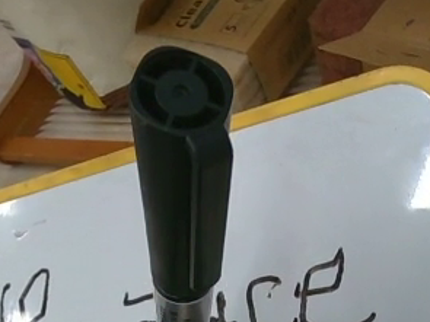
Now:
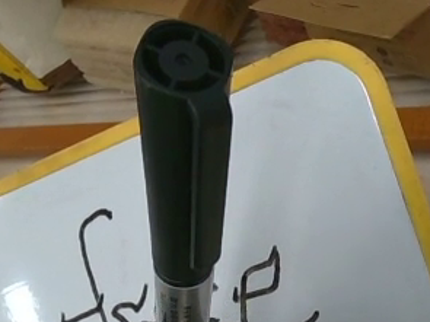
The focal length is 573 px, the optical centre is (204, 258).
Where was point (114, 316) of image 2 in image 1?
hidden
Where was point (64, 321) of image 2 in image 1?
[127, 300]
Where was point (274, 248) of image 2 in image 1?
[340, 250]
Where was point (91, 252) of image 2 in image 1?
hidden
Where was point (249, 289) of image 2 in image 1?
[311, 286]
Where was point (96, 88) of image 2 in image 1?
hidden
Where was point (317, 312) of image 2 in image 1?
[373, 314]
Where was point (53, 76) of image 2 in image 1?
[113, 96]
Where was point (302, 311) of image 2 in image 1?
[360, 311]
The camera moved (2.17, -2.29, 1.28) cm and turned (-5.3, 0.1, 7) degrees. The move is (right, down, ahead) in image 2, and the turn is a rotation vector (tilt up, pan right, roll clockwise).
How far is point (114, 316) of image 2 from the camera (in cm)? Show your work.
Same point in image 1: hidden, so can't triangulate
Depth: about 19.8 cm
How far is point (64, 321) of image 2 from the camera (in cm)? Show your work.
Same point in image 1: (127, 300)
Lens distortion: small
Without the rotation = (127, 300) rotated by (5.3, -0.1, -7) degrees = (129, 256)
Disparity in x = 129 - 64 = 65 px
Pixels from centre = 129 - 204 = -75 px
Depth = (focal length * move right - pixels from centre * move ahead) / disparity = (573 * 2.17 - (-75) * 1.28) / 65 = (1243.41 - (-96)) / 65 = 1339.41 / 65 = 20.6 cm
